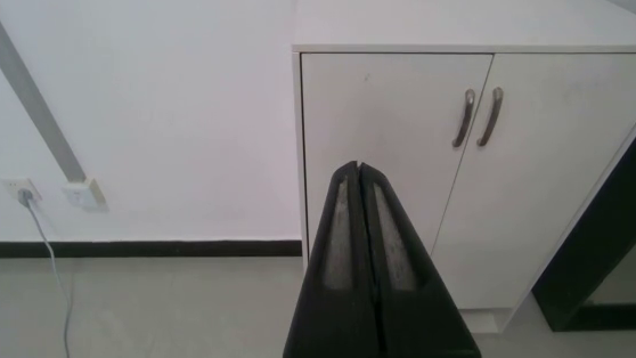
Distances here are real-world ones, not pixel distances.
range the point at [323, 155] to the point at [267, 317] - 69.5 centimetres
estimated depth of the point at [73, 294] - 116.9 centimetres
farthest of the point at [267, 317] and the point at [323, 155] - the point at [267, 317]
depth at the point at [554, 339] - 106.9 centimetres
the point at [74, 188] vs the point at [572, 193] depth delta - 34.3 centimetres
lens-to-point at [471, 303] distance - 95.3 centimetres
